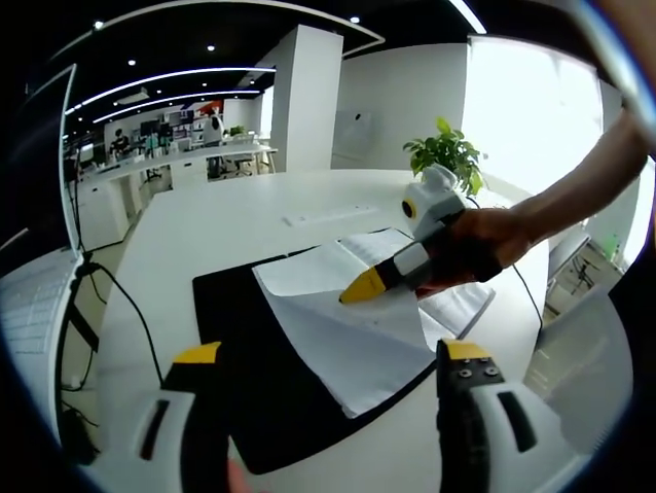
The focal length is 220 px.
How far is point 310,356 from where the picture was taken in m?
0.230

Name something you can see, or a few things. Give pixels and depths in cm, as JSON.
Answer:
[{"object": "folder", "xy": [237, 350], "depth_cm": 22.5}, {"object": "potted plant", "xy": [446, 153], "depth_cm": 76.4}, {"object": "white page", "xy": [349, 350], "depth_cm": 24.0}]

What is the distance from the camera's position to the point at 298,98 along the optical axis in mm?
2299

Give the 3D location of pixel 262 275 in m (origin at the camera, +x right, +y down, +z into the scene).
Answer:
(-0.110, 0.049, 0.353)

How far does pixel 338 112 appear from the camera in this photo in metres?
3.235

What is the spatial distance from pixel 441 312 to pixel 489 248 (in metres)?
0.147

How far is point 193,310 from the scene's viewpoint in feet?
0.876

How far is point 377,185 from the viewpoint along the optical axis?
0.977 m

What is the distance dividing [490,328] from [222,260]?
49.6cm

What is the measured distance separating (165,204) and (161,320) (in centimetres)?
59.7

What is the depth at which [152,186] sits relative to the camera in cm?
347.0

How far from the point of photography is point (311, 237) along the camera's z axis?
48.3 centimetres

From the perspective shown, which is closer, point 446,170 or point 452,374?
point 452,374

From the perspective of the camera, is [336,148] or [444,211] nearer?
[444,211]

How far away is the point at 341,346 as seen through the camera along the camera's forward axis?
24.5 cm

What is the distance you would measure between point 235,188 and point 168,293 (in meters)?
0.600

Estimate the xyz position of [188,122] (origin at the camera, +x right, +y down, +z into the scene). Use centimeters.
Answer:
(-310.5, -273.2, 349.2)

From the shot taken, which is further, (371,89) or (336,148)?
(336,148)
